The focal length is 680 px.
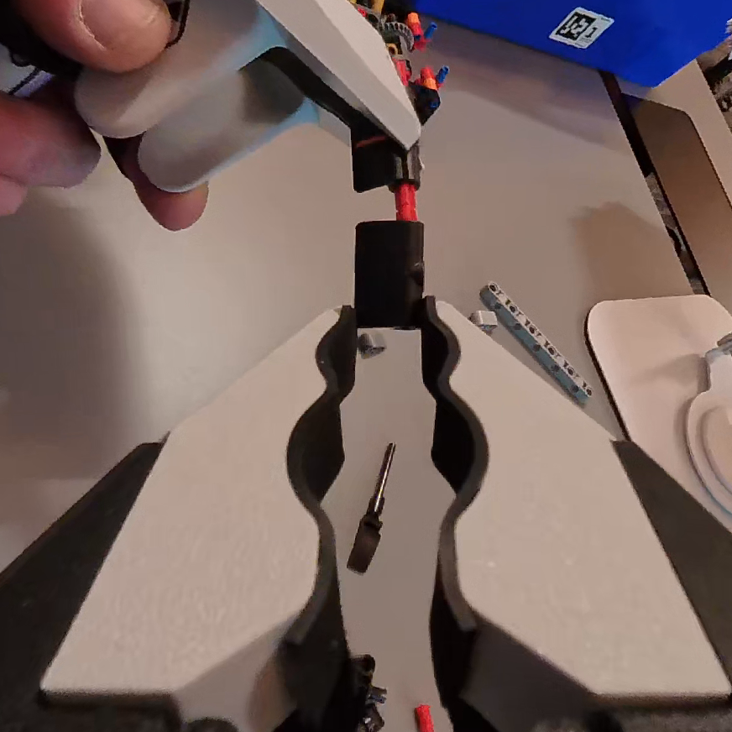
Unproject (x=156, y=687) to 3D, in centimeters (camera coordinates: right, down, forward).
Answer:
(-1.9, 3.0, 6.4)

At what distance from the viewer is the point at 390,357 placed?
1.068ft

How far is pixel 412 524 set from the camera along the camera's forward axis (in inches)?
11.55

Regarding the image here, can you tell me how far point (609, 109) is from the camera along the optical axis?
1.757ft

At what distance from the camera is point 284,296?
310 mm

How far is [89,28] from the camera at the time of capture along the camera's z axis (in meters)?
0.145

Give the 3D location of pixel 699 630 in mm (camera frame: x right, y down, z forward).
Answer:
(34, 27, 67)

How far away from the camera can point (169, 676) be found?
6.5 centimetres

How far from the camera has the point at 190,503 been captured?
8.4 cm

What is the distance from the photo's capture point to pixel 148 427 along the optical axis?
0.256 m

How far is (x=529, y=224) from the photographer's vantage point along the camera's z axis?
0.423 m
